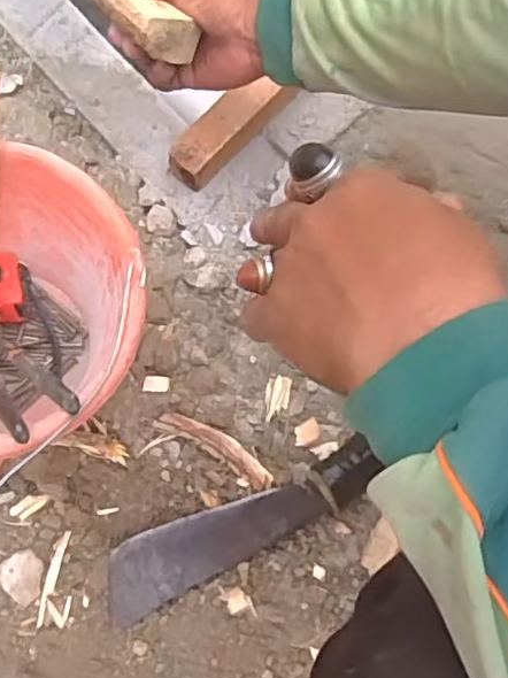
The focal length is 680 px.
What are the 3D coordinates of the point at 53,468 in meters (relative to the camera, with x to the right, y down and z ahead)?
(-0.176, 0.112, 0.588)

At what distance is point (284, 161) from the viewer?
68.9cm

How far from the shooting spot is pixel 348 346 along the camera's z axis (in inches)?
10.01

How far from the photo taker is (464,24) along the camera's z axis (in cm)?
41.4

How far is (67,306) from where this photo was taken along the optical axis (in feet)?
2.130

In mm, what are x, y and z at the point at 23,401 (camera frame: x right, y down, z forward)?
(-210, 57, 609)

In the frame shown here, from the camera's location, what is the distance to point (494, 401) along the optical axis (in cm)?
21.3

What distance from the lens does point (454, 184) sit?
27.46 inches

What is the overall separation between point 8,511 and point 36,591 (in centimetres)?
6.9

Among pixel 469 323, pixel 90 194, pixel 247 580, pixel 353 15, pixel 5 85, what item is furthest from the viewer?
pixel 5 85

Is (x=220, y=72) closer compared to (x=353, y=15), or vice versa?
(x=353, y=15)

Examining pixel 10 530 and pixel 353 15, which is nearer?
pixel 353 15

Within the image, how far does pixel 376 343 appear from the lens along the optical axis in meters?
0.246

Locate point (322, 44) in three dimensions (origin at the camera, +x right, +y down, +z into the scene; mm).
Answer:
(47, -207, 478)

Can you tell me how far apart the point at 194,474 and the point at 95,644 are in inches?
6.27

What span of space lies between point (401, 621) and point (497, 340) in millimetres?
124

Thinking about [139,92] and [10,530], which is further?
[139,92]

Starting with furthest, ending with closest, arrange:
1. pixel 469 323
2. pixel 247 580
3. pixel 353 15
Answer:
pixel 247 580 > pixel 353 15 > pixel 469 323

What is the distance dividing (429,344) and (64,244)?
430mm

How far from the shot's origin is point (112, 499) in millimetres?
603

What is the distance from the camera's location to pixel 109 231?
535 mm

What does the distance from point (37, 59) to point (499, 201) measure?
498mm

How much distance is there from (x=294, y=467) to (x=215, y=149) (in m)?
0.302
